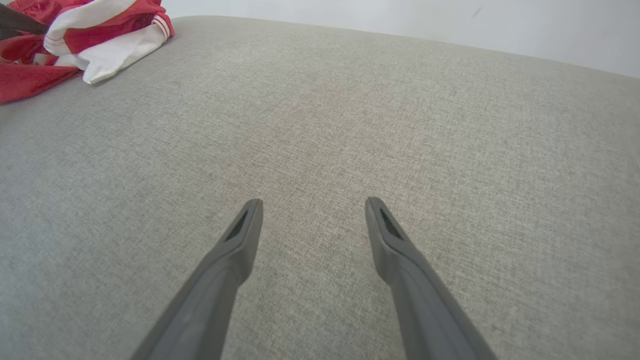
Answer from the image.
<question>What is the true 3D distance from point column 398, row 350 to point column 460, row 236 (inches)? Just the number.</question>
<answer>2.4</answer>
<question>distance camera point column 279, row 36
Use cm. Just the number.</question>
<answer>31.3</answer>
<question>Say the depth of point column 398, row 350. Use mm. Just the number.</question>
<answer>93</answer>
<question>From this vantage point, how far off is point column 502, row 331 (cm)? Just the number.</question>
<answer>9.3</answer>
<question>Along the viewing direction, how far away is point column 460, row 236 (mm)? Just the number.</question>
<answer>120</answer>
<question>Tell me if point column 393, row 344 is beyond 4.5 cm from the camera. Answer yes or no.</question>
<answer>yes</answer>
